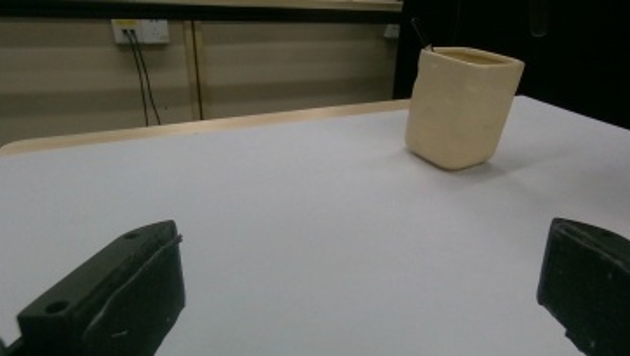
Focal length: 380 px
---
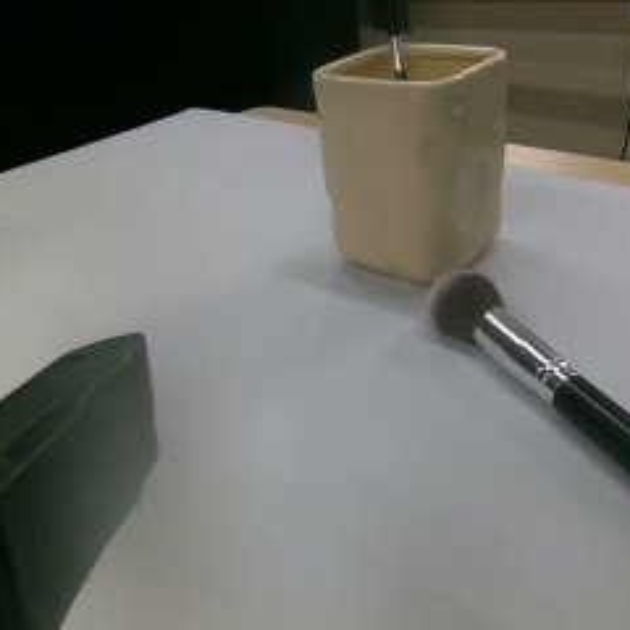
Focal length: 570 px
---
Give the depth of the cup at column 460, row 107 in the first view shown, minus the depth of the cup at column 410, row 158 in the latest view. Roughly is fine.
0.09 m
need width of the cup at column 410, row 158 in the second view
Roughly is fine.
0.10 m
